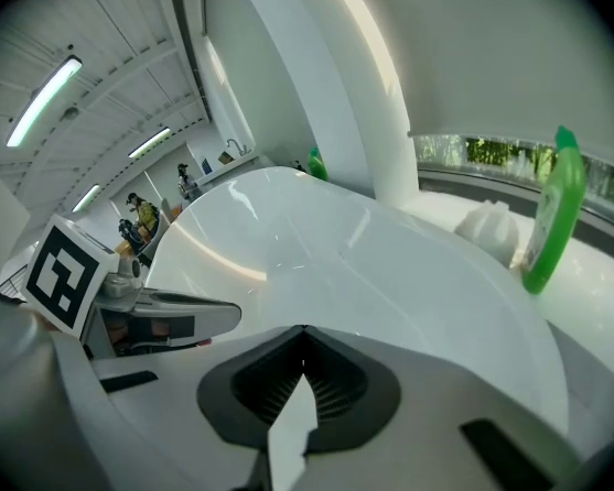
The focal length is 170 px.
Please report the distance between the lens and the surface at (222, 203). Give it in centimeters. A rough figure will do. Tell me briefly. Relative to the camera, the surface at (222, 203) sits at a depth of 82 cm.
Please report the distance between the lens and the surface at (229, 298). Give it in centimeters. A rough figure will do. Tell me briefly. Relative to the camera, the surface at (229, 298) sits at a depth of 69 cm.
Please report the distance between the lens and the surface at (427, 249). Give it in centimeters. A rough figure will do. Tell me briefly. Relative to the camera, the surface at (427, 249) sits at a depth of 20 cm.
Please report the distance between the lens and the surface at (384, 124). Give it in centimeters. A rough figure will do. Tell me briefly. Relative to the camera, the surface at (384, 124) sits at a depth of 32 cm.
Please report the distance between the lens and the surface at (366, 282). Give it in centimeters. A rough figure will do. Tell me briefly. Relative to the camera, the surface at (366, 282) sits at a depth of 41 cm.
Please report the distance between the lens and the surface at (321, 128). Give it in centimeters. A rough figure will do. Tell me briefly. Relative to the camera, the surface at (321, 128) sits at a depth of 40 cm.
